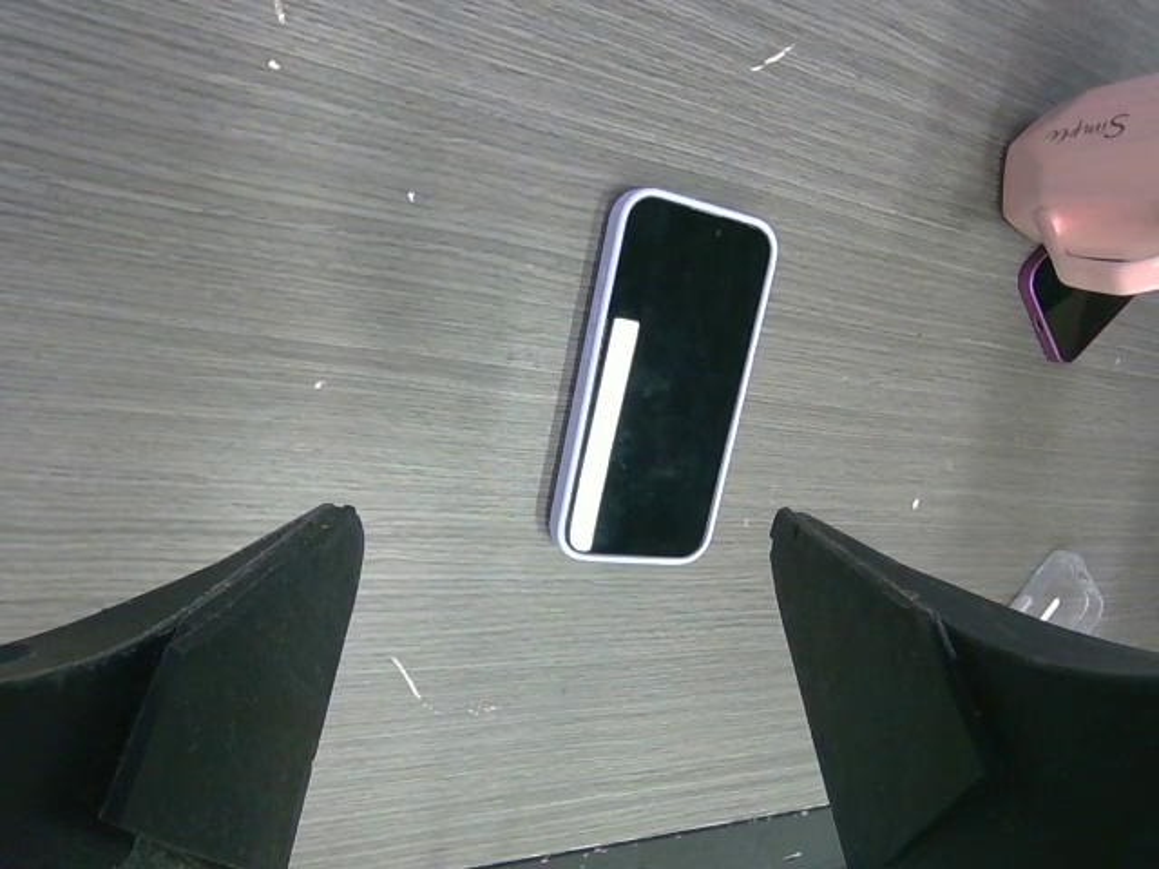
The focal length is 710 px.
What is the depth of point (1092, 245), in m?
0.301
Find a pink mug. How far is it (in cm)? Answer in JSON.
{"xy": [1080, 189], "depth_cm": 30.9}
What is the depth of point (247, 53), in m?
0.216
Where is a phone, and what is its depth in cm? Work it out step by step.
Location: (685, 263)
Edge pixels: (627, 561), (699, 200)
Size in pixels = √((699 - 627)² + (561 - 200)²) = 368 px
Physical size ≈ 14.9 cm
Depth = focal length · physical size / size in pixels = 710 · 14.9 / 368 = 28.7 cm
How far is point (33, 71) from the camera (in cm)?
19.7
